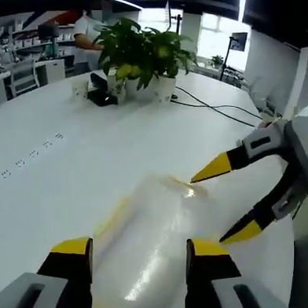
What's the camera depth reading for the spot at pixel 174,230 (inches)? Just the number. 8.9
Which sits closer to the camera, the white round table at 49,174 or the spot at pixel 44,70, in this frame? white round table at 49,174
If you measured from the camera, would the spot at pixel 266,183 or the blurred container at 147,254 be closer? blurred container at 147,254
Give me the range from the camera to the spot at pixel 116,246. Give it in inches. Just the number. 7.6
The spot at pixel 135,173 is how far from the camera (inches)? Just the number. 12.2
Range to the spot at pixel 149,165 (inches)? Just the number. 13.2
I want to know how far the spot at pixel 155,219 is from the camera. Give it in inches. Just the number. 9.4
